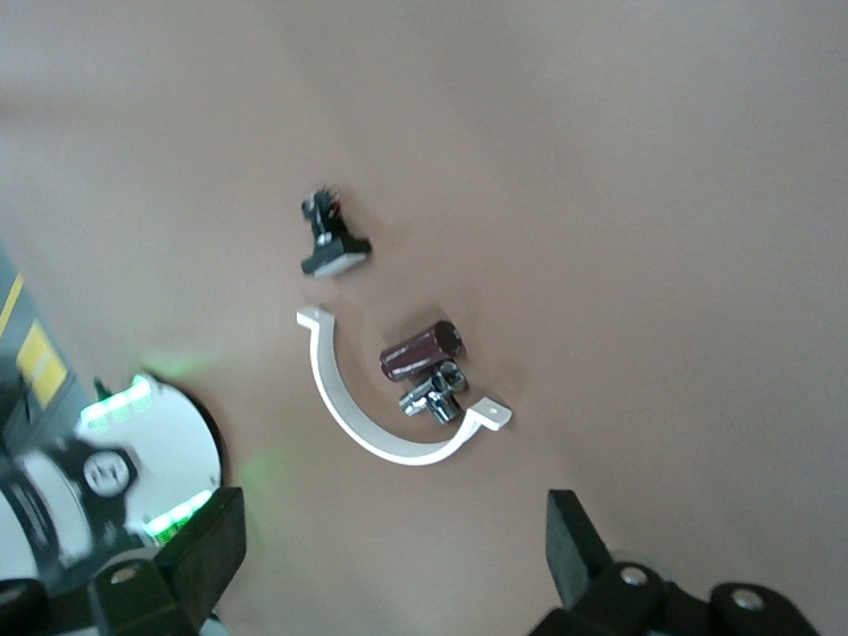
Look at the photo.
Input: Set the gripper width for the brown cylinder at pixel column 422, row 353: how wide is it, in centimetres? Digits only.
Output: 2.6
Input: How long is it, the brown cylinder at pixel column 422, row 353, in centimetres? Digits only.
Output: 6.6
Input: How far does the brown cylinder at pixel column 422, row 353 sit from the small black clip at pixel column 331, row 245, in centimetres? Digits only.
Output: 10.7
